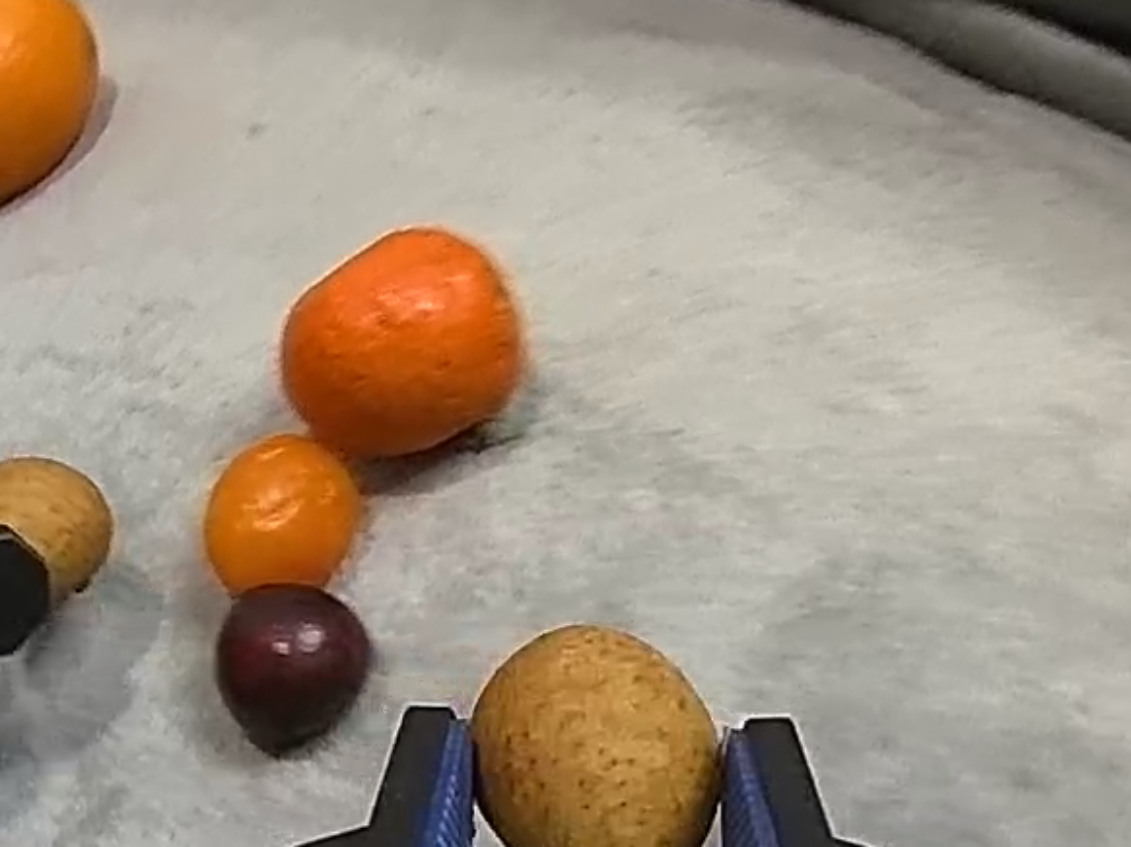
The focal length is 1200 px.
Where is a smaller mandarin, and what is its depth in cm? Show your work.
Pixel: (286, 506)
Opposite edges: (205, 514), (362, 514)
Apparent size = 362 - 205 = 157 px
Physical size ≈ 2.5 cm
Distance from the camera = focal length · physical size / apparent size = 1200 · 2.5 / 157 = 19.1 cm
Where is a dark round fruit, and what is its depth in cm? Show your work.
Pixel: (298, 655)
Opposite edges: (256, 589), (327, 729)
Apparent size = √((327 - 256)² + (729 - 589)²) = 157 px
Physical size ≈ 2.3 cm
Distance from the camera = focal length · physical size / apparent size = 1200 · 2.3 / 157 = 17.6 cm
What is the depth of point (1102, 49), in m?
0.236
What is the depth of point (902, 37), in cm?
26.4
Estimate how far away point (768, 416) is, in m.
0.196
